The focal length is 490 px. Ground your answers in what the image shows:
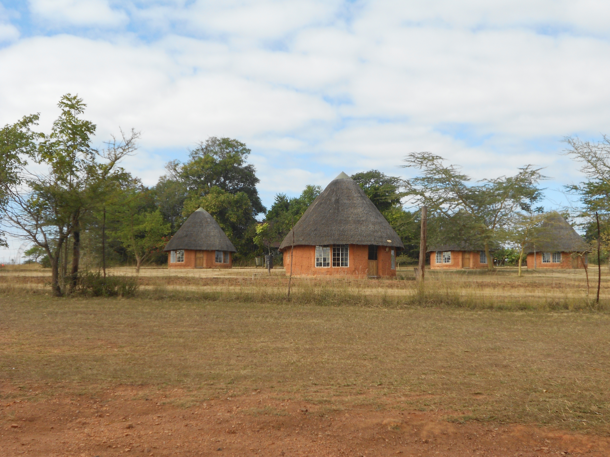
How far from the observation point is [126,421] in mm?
4469

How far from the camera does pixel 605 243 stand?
2389 centimetres

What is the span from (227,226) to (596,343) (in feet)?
132

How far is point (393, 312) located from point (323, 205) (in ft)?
51.5

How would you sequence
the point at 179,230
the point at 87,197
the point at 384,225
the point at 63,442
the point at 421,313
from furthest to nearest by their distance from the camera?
1. the point at 179,230
2. the point at 384,225
3. the point at 87,197
4. the point at 421,313
5. the point at 63,442

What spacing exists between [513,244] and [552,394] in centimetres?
2855

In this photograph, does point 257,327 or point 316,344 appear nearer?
point 316,344

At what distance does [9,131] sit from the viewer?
75.9 feet

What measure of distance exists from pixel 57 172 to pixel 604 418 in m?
15.5

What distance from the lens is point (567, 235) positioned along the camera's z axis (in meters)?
42.4

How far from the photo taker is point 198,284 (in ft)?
56.7

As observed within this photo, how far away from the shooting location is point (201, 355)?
7.18 metres

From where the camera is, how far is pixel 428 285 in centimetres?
1373

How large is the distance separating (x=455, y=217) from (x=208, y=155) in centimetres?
2638

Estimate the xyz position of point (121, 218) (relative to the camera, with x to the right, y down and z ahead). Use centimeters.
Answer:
(-722, -41, 1927)

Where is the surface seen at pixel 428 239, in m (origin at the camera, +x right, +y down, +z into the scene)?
(8.83, 0.80, 35.03)

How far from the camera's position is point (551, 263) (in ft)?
147

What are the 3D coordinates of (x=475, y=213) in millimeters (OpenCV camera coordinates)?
(11978, -1054, 34312)

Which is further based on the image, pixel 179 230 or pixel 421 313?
pixel 179 230

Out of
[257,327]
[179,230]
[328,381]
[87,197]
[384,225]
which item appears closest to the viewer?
[328,381]

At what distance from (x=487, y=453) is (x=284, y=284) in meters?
12.6

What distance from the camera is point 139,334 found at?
885 cm

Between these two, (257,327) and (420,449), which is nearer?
(420,449)
